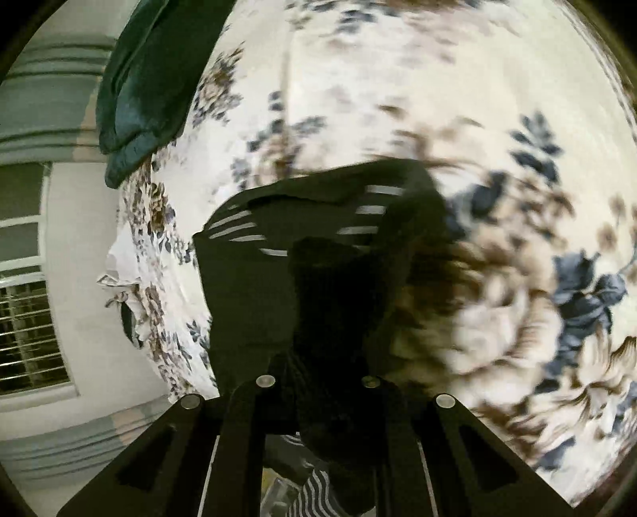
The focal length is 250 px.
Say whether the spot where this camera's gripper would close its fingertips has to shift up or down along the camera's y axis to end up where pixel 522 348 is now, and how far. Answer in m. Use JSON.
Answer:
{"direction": "down", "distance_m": 0.038}

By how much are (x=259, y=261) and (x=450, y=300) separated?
24.6 centimetres

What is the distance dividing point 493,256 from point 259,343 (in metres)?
0.332

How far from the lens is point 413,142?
0.674ft

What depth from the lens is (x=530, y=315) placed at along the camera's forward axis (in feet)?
0.518

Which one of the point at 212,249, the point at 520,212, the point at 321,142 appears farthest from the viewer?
the point at 212,249

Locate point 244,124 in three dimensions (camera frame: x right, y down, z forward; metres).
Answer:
(-0.130, -0.237, 0.341)

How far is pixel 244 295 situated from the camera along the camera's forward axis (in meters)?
0.360

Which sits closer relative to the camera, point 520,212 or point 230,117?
point 520,212

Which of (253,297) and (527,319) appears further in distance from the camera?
(253,297)

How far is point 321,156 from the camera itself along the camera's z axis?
271 mm

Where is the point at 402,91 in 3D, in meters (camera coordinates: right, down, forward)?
(0.083, -0.185, 0.199)

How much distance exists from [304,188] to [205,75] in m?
0.491

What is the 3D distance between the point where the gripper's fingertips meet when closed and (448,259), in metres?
0.142

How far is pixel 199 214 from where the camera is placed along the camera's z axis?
1.450 ft

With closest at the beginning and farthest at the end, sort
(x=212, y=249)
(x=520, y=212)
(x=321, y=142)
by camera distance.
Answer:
(x=520, y=212) → (x=321, y=142) → (x=212, y=249)

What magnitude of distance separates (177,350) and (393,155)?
0.750 meters

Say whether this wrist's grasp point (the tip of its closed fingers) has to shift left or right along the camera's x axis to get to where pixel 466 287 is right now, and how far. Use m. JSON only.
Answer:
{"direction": "right", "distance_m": 0.128}

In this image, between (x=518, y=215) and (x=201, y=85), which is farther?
(x=201, y=85)

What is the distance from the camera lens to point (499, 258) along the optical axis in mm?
175

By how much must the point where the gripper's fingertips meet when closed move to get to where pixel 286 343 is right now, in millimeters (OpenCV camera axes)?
(-52, 69, 199)

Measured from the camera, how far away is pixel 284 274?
0.312 meters

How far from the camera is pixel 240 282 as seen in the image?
0.361 metres

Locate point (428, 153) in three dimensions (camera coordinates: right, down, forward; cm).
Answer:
(10.0, -10.8, 20.0)

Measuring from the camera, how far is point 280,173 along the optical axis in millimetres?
310

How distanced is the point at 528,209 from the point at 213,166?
47.2 centimetres

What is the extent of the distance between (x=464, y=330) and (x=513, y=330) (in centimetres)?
5.0
